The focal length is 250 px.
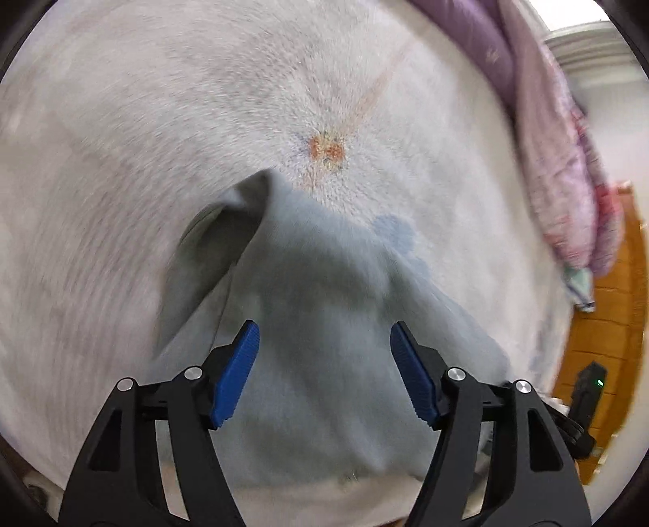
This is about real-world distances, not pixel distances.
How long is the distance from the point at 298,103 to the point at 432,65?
0.898 ft

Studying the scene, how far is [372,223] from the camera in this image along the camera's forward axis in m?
0.21

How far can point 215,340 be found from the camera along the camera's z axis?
137 millimetres

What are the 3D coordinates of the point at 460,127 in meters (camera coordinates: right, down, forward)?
(0.198, -0.196, 0.286)

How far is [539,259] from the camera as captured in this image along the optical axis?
0.46 metres

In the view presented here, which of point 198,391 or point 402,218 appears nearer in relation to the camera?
point 198,391

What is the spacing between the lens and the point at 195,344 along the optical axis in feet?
0.44

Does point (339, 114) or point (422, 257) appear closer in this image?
point (339, 114)

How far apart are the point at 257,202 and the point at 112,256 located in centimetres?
11.0

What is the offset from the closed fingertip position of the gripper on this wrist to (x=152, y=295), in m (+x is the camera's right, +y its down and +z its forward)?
(-0.115, -0.013, 0.006)

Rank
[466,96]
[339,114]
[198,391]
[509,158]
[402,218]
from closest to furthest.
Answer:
[198,391] → [339,114] → [402,218] → [466,96] → [509,158]

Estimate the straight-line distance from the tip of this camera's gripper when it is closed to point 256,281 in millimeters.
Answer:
51

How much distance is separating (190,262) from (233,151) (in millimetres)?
84

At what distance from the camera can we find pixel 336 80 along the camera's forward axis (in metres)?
0.19

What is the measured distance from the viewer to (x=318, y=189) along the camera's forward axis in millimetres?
187

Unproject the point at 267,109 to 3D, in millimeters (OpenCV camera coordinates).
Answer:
(-45, -121, 166)

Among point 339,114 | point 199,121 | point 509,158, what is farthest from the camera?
point 509,158

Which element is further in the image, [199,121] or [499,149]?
[499,149]

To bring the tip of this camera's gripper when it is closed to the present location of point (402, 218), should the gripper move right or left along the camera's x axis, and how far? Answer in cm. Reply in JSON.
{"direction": "right", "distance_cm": 7.4}

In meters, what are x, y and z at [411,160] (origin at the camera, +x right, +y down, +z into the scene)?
(0.091, -0.106, 0.235)

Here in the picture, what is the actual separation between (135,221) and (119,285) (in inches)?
1.75

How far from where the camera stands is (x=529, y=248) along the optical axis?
41.2cm

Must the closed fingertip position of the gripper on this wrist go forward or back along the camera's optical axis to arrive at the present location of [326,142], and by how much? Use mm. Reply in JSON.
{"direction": "forward", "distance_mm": 59}

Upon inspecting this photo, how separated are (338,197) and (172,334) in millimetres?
160

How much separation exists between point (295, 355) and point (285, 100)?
0.639 ft

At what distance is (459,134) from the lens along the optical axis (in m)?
0.28

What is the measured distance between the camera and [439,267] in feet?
0.83
